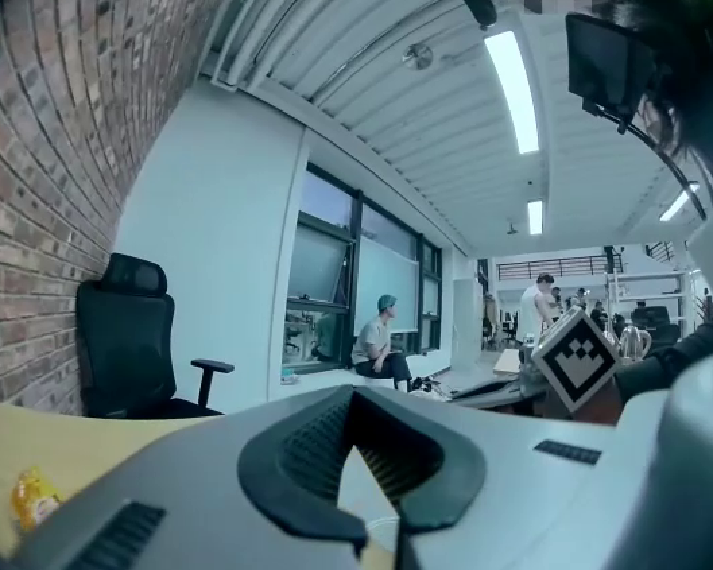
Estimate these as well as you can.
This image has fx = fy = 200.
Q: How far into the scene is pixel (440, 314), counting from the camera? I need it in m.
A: Depth: 4.19 metres.
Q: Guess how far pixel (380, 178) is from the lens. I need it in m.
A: I'd say 2.36 metres.
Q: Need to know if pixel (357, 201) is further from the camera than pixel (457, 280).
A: no
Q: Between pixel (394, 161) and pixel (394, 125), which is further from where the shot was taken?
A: Pixel (394, 161) is more distant.
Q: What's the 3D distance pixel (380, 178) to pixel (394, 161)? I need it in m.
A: That's roughly 0.33 metres.
